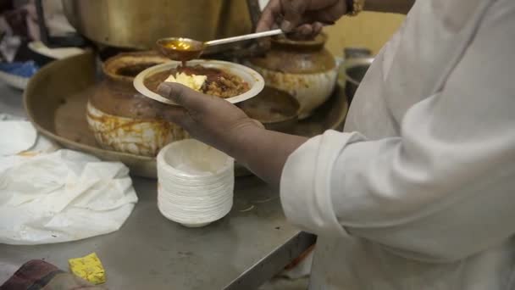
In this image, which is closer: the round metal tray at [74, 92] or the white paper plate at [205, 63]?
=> the white paper plate
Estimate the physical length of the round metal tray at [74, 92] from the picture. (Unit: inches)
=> approximately 22.3 in
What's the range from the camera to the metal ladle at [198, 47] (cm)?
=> approximately 108.2 cm
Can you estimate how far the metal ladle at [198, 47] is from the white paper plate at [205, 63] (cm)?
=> approximately 3.8 cm
